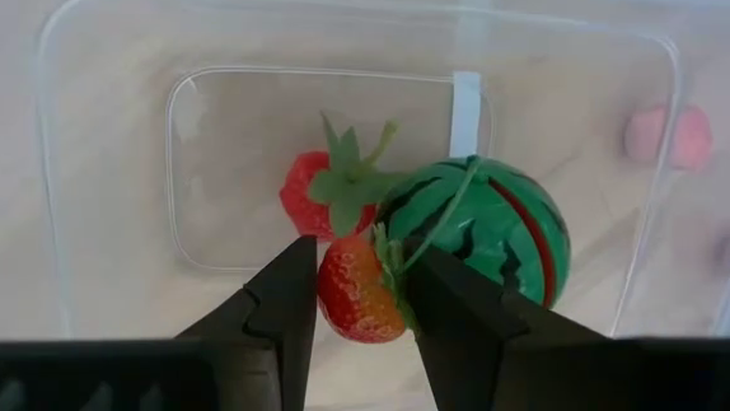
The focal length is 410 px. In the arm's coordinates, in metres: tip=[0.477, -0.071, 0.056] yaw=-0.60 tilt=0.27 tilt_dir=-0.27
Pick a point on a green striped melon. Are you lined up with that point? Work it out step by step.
Green striped melon: pixel (488, 223)
Where the gripper would land: (364, 256)
Error right in the picture ≈ 0.035 m
Error up in the picture ≈ 0.007 m
Picture right, in the arm's axes = (cos(yaw), sin(yaw)) = (cos(-0.60), sin(-0.60)) = (0.825, -0.565)
Picture up, in the arm's axes = (-sin(yaw), cos(yaw)) = (0.565, 0.825)
Move = error right * picture right + error up * picture up = 0.035 * (0.825, -0.565) + 0.007 * (0.565, 0.825) = (0.033, -0.014) m
Target = tip + move = (0.477, -0.071) + (0.033, -0.014) = (0.510, -0.085) m
Distance to move = sqrt(0.033^2 + (-0.014)^2) = 0.036 m
Lined up (within 0.02 m)? 0.036 >= 0.02, so no
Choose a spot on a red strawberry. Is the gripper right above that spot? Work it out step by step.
Red strawberry: pixel (313, 195)
Where the gripper would land: (364, 256)
Error right in the picture ≈ -0.005 m
Error up in the picture ≈ 0.007 m
Picture right, in the arm's axes = (cos(yaw), sin(yaw)) = (cos(-0.60), sin(-0.60)) = (0.825, -0.565)
Picture up, in the arm's axes = (-sin(yaw), cos(yaw)) = (0.565, 0.825)
Move = error right * picture right + error up * picture up = -0.005 * (0.825, -0.565) + 0.007 * (0.565, 0.825) = (0.000, 0.009) m
Target = tip + move = (0.477, -0.071) + (0.000, 0.009) = (0.477, -0.062) m
Distance to move = sqrt(0.000^2 + 0.009^2) = 0.009 m
Lined up (within 0.02 m)? 0.009 < 0.02, so yes
